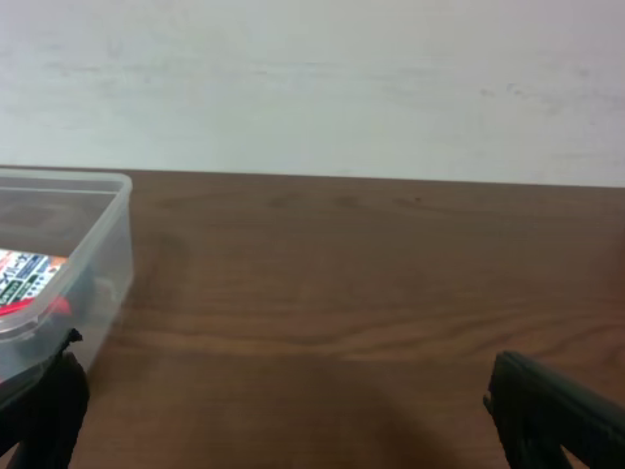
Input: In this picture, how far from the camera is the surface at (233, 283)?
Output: Approx. 39.3cm.
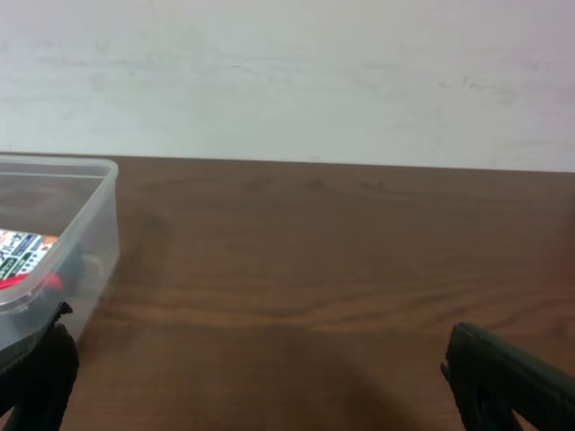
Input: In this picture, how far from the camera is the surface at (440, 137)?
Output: Approx. 61.4cm.
